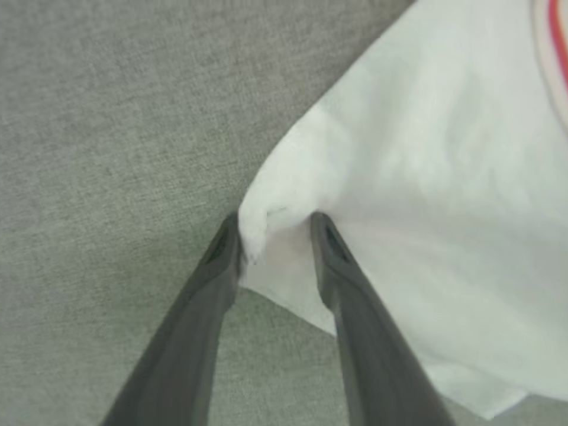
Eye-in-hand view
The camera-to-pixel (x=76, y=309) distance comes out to 97 mm.
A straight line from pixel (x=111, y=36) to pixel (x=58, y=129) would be 32 mm long.
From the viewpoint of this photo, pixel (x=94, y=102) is 78 mm away.
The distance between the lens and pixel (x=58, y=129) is 80 mm.
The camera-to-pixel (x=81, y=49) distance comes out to 74 mm.
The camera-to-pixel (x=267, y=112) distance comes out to 78 mm.
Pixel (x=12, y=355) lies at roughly 105 mm from the camera.
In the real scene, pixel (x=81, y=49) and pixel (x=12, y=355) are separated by 119 mm, point to point.
